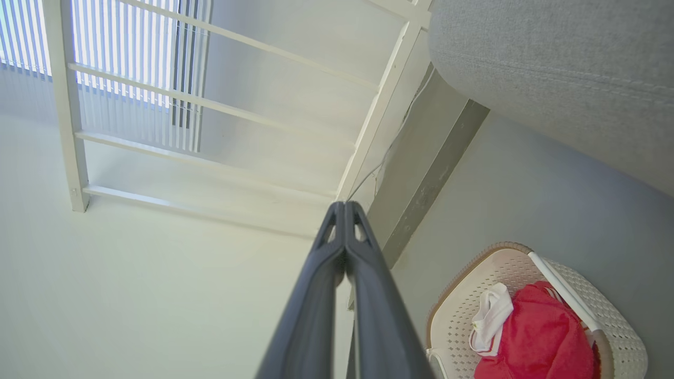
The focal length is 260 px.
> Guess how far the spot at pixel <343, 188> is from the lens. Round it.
0.90 meters
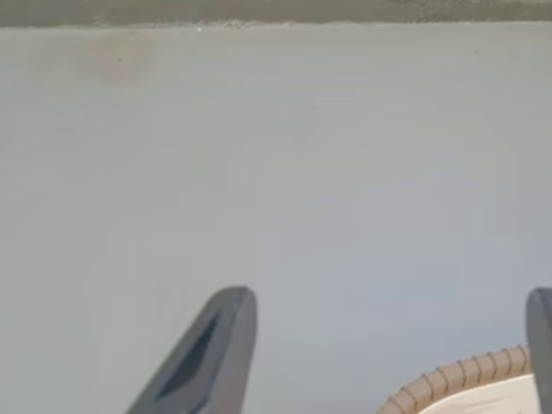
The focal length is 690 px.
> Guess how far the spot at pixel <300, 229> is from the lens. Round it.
0.45 meters
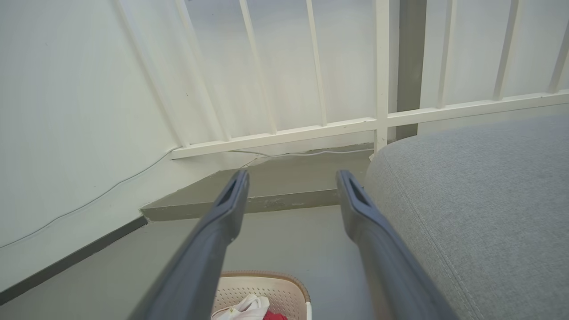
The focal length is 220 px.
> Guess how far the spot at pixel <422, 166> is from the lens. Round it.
0.35 meters
